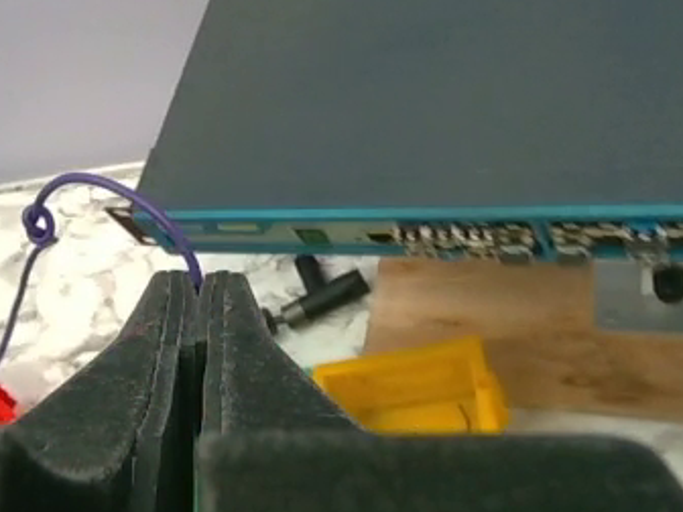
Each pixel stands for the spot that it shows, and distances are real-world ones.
point-to-point distance pixel (x=145, y=59)–pixel (x=356, y=240) ... 43 centimeters.
extra depth of pixel (x=35, y=297) over pixel (x=413, y=311) ... 14 centimeters.
distant one of pixel (x=431, y=37), pixel (x=145, y=59) ... Pixel (x=145, y=59).
camera-to-pixel (x=356, y=240) distance ... 40 centimeters.
pixel (x=659, y=45) depth ... 36 centimeters.
camera-to-pixel (x=226, y=283) distance ... 13 centimeters.
spatial distance pixel (x=431, y=37) to pixel (x=413, y=311) ... 30 centimeters.
